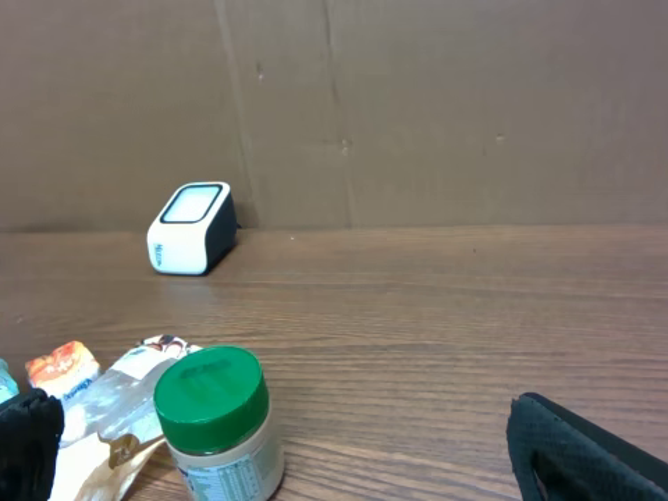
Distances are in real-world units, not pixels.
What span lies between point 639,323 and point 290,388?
29.6 cm

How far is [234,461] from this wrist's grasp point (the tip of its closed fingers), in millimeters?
181

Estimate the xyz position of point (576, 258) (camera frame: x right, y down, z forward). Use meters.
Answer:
(0.258, 0.008, 0.505)

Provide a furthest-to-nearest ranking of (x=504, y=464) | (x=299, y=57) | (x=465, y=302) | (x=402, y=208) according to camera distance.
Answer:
(x=402, y=208)
(x=299, y=57)
(x=465, y=302)
(x=504, y=464)

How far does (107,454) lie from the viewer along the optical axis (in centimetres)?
27.0

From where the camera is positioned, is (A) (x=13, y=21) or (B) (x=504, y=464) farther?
(A) (x=13, y=21)

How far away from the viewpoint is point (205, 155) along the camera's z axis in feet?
2.191

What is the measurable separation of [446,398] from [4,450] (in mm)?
316

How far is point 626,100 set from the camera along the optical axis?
510 mm

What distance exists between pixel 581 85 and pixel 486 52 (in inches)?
4.22

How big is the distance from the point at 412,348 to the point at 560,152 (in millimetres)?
316

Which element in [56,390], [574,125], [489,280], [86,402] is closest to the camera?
[86,402]

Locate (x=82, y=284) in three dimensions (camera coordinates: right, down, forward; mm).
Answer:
(-345, 47, 590)

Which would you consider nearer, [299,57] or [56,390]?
[56,390]

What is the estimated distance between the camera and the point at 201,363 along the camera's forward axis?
0.279 metres

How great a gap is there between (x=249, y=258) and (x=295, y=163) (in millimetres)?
150

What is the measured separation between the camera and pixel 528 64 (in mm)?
516

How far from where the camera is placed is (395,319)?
0.442m

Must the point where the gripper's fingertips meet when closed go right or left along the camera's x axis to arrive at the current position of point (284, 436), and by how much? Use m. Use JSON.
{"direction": "left", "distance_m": 0.028}

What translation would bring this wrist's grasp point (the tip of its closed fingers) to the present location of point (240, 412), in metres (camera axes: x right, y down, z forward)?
(-0.043, 0.054, 0.148)

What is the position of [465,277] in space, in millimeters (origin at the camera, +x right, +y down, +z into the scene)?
(139, 29, 495)

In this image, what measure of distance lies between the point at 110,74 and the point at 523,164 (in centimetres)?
59.4

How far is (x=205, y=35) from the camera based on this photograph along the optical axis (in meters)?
0.587

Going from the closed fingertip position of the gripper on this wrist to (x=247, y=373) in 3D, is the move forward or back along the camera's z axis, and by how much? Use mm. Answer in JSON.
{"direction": "forward", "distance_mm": 171}

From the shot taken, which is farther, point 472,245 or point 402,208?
point 402,208

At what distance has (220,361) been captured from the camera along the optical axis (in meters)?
0.280

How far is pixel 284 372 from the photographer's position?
389mm
